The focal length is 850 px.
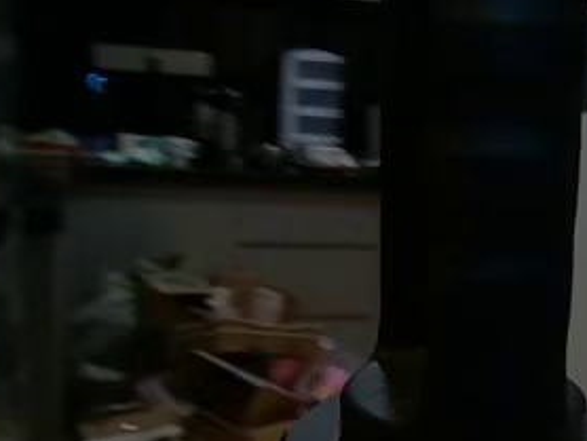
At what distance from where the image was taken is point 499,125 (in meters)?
0.07

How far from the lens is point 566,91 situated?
7.0 cm

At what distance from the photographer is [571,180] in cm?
7.1

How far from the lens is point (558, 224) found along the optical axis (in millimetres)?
70

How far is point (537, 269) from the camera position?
0.07 meters
